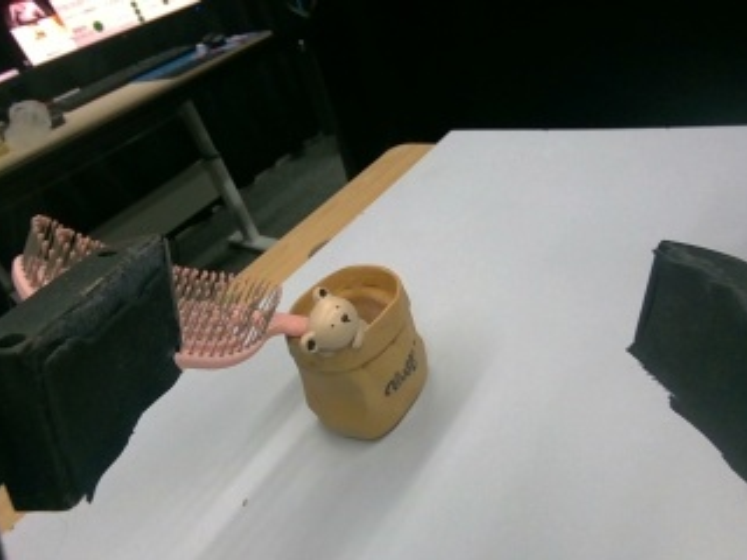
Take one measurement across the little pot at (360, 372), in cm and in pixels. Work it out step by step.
Physical size ~ 7.4 cm
Edges: (299, 373), (417, 334)
Size in pixels = sqrt((417 - 299)**2 + (373 - 334)**2) = 124 px
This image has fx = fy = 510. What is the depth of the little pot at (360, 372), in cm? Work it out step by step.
Distance = focal length * physical size / size in pixels = 510 * 7.4 / 124 = 30.4 cm
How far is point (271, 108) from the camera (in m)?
2.535
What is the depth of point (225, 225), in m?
2.261
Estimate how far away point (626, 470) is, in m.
0.255
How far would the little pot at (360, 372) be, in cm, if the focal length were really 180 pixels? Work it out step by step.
Distance = focal length * physical size / size in pixels = 180 * 7.4 / 124 = 10.7 cm
